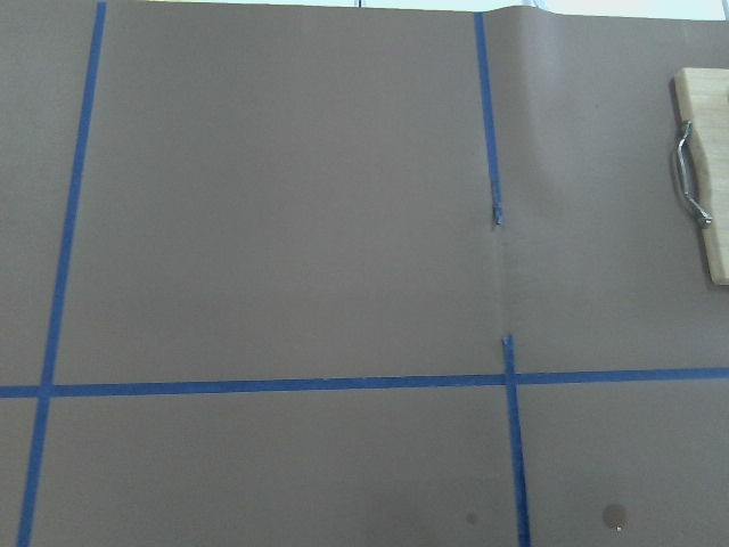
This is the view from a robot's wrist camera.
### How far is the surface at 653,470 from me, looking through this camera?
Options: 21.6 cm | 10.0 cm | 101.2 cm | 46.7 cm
46.7 cm

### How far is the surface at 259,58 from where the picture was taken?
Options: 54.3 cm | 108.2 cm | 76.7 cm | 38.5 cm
54.3 cm

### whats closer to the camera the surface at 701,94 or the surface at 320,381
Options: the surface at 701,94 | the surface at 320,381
the surface at 320,381

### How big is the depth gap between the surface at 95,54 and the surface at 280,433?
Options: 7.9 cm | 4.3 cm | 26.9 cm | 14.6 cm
7.9 cm

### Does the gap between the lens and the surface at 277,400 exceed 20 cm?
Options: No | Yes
Yes

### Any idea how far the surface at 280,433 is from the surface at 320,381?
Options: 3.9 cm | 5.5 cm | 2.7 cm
5.5 cm

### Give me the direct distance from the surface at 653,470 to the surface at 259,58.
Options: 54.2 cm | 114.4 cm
54.2 cm

